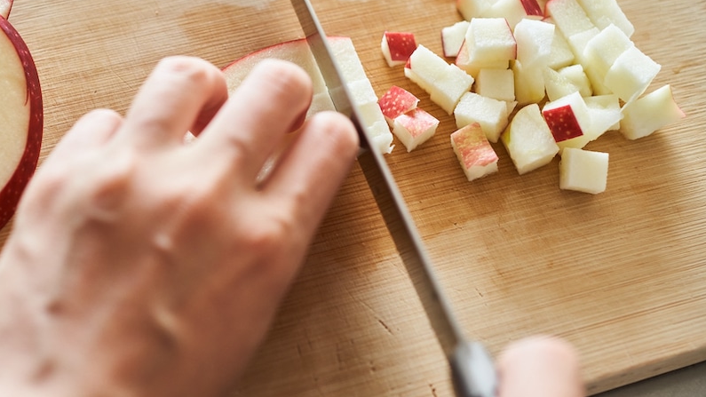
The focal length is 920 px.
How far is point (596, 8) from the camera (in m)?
0.32
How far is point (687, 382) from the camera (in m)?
0.28
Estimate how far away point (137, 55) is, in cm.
29.7
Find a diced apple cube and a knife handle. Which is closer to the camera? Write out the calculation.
Diced apple cube: at (604, 54), depth ≈ 30.2 cm
Knife handle: at (474, 380), depth ≈ 21.8 cm
Comparison: 21.8 < 30.2
Closer to the camera: knife handle
